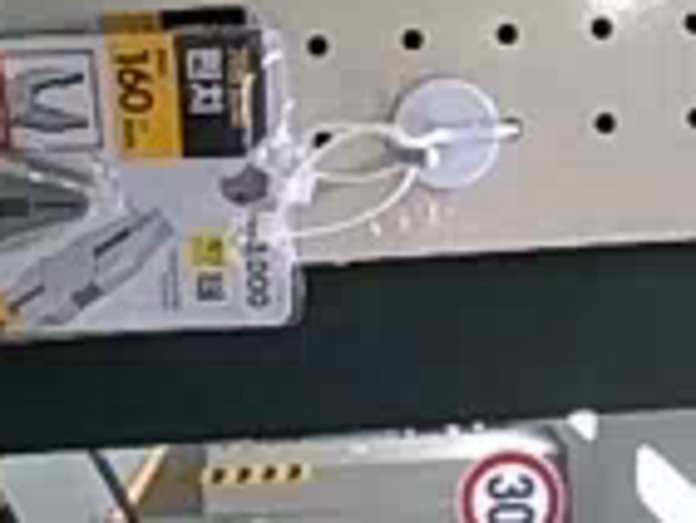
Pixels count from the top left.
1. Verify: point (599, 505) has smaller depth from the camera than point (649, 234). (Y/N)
N
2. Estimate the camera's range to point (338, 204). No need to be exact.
332 mm
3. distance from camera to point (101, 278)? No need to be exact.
251 mm
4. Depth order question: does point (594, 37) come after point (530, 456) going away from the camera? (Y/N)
N
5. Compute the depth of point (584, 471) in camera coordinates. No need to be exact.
5407 mm
